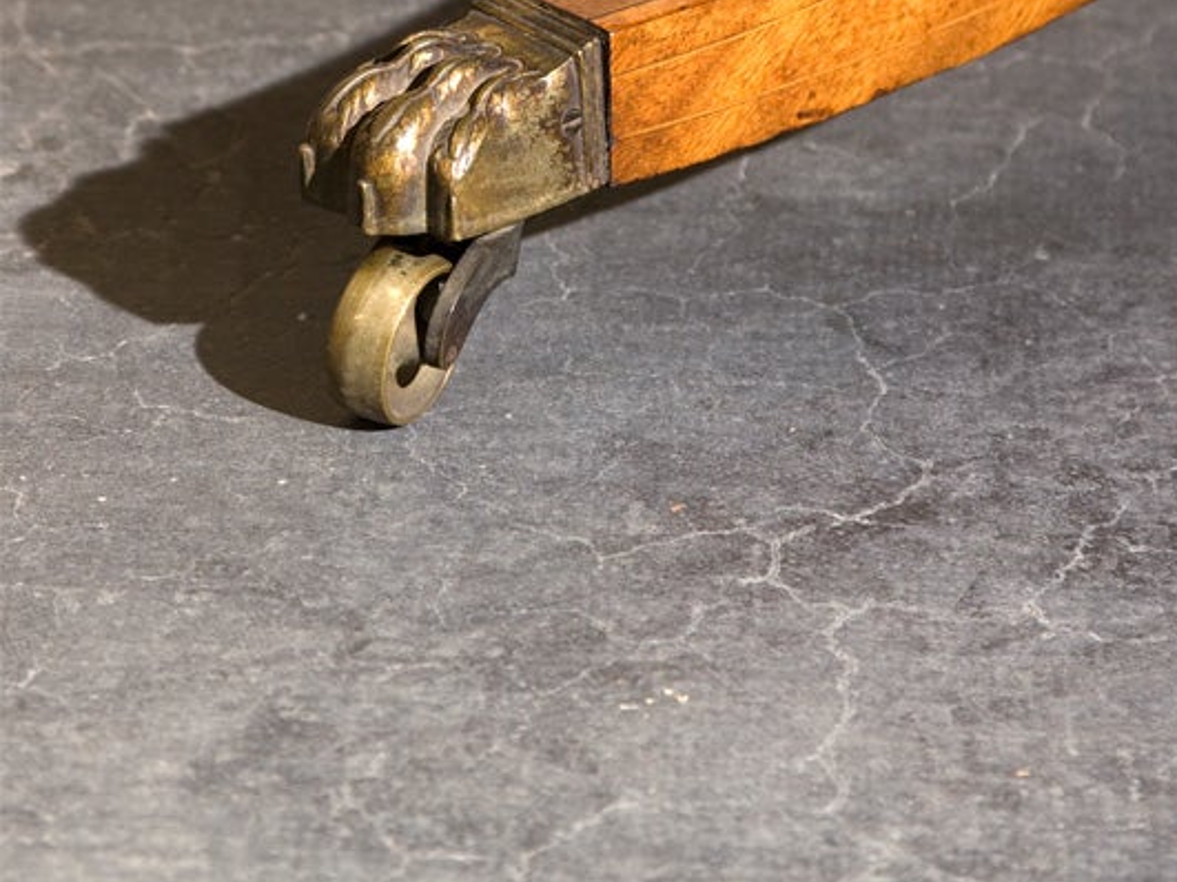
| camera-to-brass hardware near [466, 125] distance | 31.0 in |
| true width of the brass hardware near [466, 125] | 1.5 in |
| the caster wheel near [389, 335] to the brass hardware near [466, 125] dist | 1.7 in |
